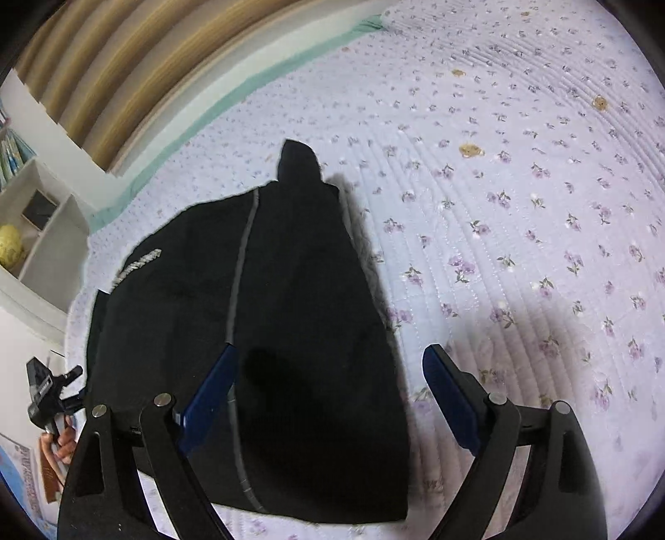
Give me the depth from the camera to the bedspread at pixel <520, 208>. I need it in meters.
0.151 meters
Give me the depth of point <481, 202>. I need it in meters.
0.169 meters
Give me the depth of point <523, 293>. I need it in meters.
0.128 meters
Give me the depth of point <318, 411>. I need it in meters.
0.120 meters
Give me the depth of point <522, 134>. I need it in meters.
0.167 meters
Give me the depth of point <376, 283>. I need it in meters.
0.185 meters
